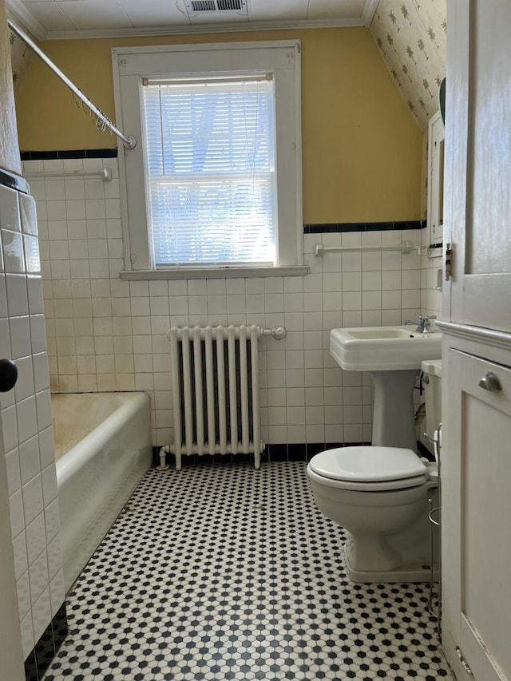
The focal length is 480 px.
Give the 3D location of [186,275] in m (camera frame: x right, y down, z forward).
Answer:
(-0.39, -0.37, 2.77)

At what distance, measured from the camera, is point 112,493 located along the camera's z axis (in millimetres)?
2172

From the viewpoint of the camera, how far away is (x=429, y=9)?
202 cm

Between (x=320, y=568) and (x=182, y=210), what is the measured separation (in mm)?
1982

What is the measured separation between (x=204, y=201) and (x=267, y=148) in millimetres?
462

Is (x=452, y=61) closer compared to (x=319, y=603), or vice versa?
(x=452, y=61)

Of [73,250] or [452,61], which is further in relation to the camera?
[73,250]

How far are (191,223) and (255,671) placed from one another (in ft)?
7.18

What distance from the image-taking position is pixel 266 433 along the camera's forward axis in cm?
290

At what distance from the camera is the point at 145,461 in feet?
9.11

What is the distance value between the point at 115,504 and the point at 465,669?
1.58m

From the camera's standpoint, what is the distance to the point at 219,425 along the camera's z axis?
8.96 feet

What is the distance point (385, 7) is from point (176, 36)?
1.10m

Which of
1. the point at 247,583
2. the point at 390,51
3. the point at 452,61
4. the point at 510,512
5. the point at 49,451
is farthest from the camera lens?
the point at 390,51

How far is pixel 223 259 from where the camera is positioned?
110 inches

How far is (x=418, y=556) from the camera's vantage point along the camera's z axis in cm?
174

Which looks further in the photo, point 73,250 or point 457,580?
point 73,250

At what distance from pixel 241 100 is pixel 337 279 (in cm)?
113

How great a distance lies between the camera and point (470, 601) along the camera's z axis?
3.61 ft

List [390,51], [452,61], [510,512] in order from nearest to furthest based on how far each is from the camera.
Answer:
[510,512], [452,61], [390,51]

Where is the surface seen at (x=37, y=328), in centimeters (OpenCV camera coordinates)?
(-59, -3, 132)

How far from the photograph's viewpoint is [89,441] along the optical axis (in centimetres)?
202

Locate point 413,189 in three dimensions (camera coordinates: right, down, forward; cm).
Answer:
(89, -85, 272)
